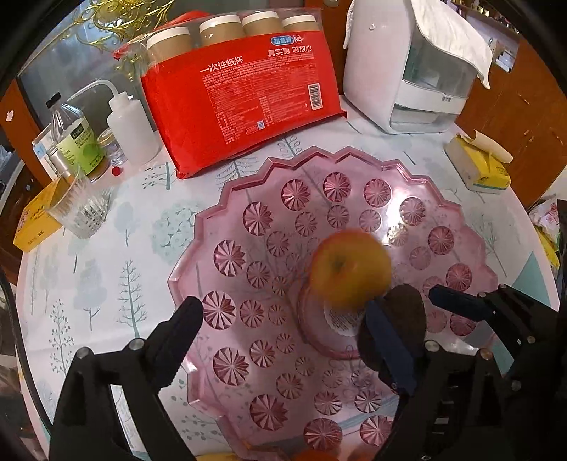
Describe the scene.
A black robotic gripper reaches over a table with a botanical-print covering, where a large scalloped dish holds a round yellow-orange item and a dark oval one. Behind the dish are a red package, a white appliance, bottles and a drinking glass. Wooden furniture is visible in the background.
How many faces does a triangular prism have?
A triangular prism has five faces.
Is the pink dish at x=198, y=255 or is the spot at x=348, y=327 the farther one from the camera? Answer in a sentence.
When the pink dish at x=198, y=255 and the spot at x=348, y=327 are compared by camera distance, the farther is the spot at x=348, y=327.
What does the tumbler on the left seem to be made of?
It seems to be made of clear glass or plastic.
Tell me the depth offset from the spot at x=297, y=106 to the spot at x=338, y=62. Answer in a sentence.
Compared with the spot at x=297, y=106, the spot at x=338, y=62 is farther from the lens by 5.4 centimetres.
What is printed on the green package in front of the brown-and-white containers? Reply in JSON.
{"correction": "The package is red, not green", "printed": "White Chinese text, a barcode and a QR code"}
